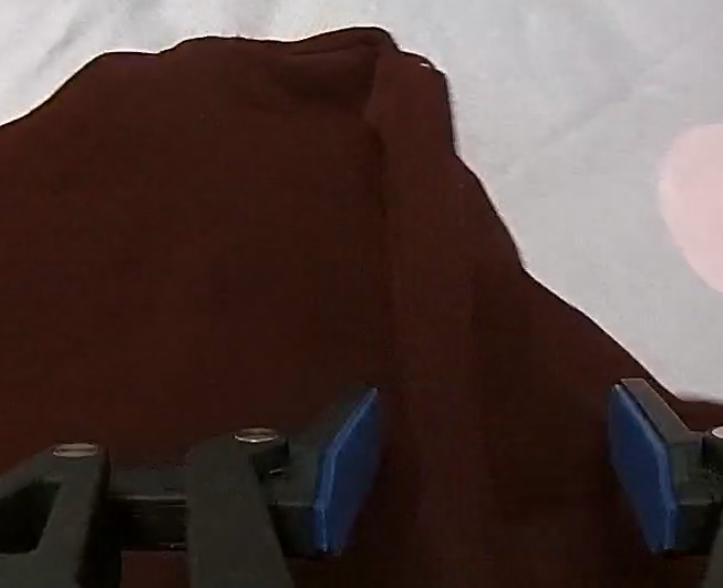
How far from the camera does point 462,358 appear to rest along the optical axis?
0.631 ft

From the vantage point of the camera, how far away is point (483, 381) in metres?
0.19

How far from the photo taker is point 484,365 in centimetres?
19.5

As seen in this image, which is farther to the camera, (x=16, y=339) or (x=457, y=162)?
(x=457, y=162)

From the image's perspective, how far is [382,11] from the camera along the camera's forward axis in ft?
0.85

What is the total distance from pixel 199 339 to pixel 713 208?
159 millimetres

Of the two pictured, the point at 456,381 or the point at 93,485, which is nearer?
the point at 93,485

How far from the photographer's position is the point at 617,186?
0.24m

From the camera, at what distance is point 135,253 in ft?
0.66

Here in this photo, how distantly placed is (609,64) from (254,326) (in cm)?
15.3

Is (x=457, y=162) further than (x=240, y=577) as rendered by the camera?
Yes

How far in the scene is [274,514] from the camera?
9.3 cm

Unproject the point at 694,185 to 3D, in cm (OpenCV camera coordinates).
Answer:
(10.5, -3.3, 24.4)

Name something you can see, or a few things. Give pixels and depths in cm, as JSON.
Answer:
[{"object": "shirt", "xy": [53, 329], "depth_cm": 19.1}]

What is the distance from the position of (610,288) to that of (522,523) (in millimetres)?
77

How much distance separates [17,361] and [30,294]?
0.058 ft

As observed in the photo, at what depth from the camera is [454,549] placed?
0.17 meters

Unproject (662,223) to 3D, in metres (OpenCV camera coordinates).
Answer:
(0.090, -0.021, 0.236)
